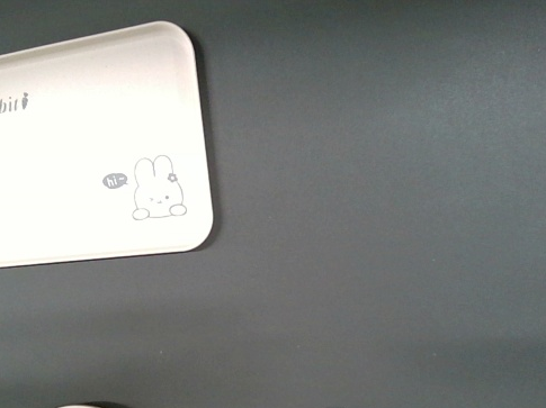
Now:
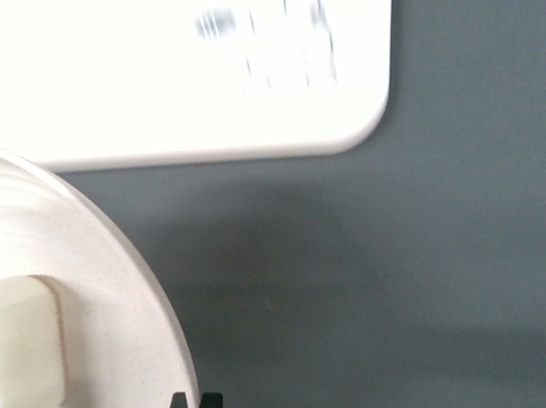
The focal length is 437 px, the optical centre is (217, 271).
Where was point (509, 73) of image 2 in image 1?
[275, 211]
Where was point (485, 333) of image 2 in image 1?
[290, 362]
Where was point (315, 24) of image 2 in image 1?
[173, 182]
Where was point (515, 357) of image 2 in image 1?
[309, 376]
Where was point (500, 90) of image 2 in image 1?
[273, 220]
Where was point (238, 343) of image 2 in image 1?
[140, 381]
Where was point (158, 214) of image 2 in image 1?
[83, 294]
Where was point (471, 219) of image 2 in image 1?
[270, 291]
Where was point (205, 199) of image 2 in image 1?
[113, 284]
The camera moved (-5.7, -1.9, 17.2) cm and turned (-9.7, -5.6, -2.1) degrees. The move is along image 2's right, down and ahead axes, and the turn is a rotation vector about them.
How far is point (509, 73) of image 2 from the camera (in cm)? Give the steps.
Match in image 1: (275, 211)
Lens distortion: small
With the camera's turn undone = (275, 211) rotated by (9.7, 5.6, 2.1) degrees = (326, 134)
Parallax in x = 326 − 509 = -183 px
Pixels from centre = 326 − 217 = 109 px
Depth = (focal length × move right − pixels from centre × move ahead) ÷ parallax = (437 × (-5.7) − 109 × 17.2) ÷ (-183) = (-2490.9 − 1874.8) ÷ (-183) = -4365.7 ÷ (-183) = 23.9 cm
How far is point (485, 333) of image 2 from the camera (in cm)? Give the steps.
Match in image 1: (290, 362)
Lens distortion: small
With the camera's turn undone = (290, 362) rotated by (9.7, 5.6, 2.1) degrees = (331, 291)
Parallax in x = 331 − 485 = -154 px
Pixels from centre = 331 − 217 = 114 px
Depth = (focal length × move right − pixels from centre × move ahead) ÷ parallax = (437 × (-5.7) − 114 × 17.2) ÷ (-154) = (-2490.9 − 1960.8) ÷ (-154) = -4451.7 ÷ (-154) = 28.9 cm
